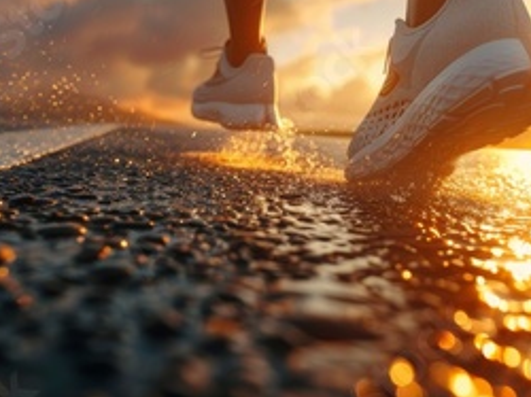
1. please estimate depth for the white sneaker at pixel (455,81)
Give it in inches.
32.0 inches
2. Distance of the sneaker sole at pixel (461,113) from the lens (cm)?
81.9 centimetres
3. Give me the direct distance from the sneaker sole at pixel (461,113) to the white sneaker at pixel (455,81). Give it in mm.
28 millimetres
